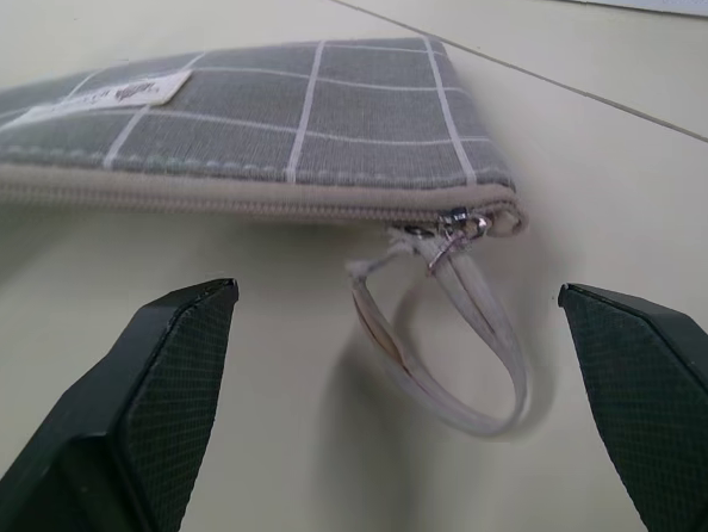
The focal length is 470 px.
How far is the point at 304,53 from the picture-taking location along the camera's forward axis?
0.507ft

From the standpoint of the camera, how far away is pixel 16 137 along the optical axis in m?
0.113

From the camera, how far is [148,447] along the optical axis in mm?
60

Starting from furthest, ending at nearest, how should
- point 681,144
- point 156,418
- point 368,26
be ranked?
point 368,26 > point 681,144 > point 156,418

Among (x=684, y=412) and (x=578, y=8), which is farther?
(x=578, y=8)

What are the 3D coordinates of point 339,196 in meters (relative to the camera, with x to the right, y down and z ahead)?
(-0.003, -0.016, 0.108)

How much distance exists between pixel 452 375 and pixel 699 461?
62mm

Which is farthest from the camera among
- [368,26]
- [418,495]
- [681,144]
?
[368,26]

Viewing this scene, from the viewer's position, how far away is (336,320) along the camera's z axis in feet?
0.423

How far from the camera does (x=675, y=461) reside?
0.212 feet

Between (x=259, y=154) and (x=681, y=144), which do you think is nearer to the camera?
(x=259, y=154)

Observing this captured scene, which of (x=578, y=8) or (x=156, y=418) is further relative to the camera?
(x=578, y=8)

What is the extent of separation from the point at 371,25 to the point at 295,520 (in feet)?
0.743

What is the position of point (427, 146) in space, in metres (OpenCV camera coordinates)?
(0.018, -0.030, 0.117)

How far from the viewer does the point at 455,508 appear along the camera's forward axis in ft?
0.330

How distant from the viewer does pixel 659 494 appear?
0.068 meters

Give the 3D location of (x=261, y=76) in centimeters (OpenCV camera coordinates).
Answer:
(-2.7, -5.5, 13.7)

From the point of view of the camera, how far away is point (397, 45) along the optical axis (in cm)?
16.9

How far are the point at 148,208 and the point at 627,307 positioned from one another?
10.0cm

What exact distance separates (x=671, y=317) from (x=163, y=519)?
3.19 inches

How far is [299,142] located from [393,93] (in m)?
0.042

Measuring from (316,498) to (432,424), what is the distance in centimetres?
3.1

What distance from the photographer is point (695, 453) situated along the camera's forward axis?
0.201 ft
